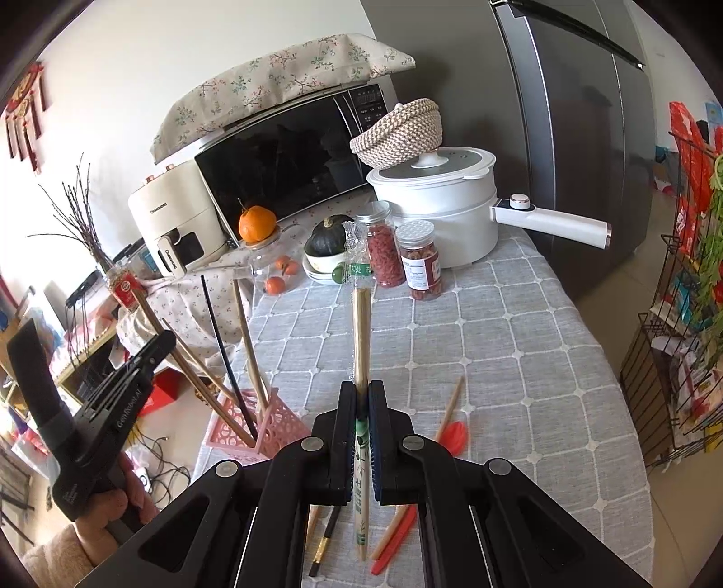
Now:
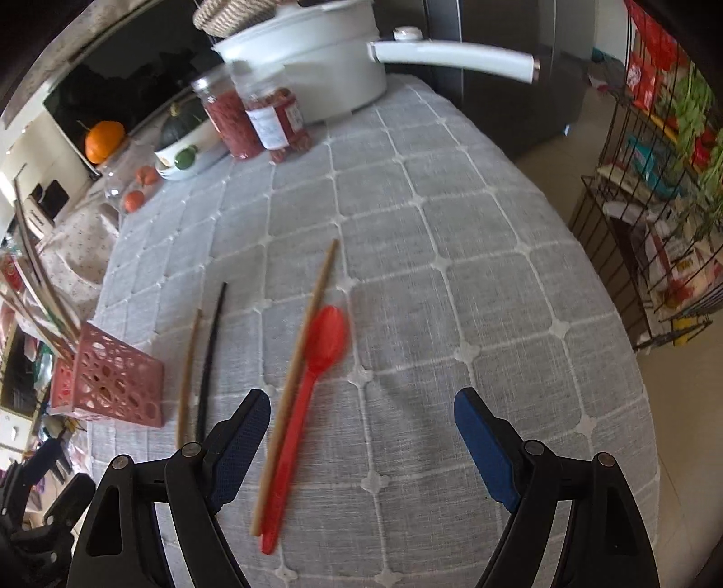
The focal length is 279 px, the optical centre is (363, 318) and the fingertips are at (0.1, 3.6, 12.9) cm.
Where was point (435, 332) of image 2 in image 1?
[518, 444]
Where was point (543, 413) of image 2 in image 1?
[573, 496]
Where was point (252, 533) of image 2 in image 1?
[369, 559]
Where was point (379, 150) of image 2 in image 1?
[493, 305]
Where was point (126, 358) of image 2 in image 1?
[292, 424]
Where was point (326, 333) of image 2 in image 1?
[454, 437]
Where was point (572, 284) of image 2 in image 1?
[605, 417]
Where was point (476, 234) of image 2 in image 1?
[551, 383]
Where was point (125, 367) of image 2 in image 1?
[291, 431]
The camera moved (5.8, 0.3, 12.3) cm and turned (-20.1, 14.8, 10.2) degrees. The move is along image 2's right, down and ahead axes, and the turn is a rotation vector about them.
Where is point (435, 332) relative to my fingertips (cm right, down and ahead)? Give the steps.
Same point in image 1: (518, 444)
Lens distortion: too large to triangulate
Depth by eye ≈ 18.0 cm
Right of the camera ≈ 4.8 cm
Down from the camera ≈ 0.9 cm
Offset = (right, down, depth) - fingertips = (4.8, 0.9, 18.0) - (0.1, 3.6, 12.9) = (4.7, -2.7, 5.1) cm
Between the fingers? no
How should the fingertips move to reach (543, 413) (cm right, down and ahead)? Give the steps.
Same point in image 1: (573, 496)
Lens distortion: too large to triangulate
Depth by eye ≈ 14.1 cm
Right of the camera ≈ 11.3 cm
Down from the camera ≈ 6.0 cm
Offset = (right, down, depth) - fingertips = (11.3, 6.0, 14.1) - (0.1, 3.6, 12.9) = (11.2, 2.4, 1.2) cm
Between the fingers? no
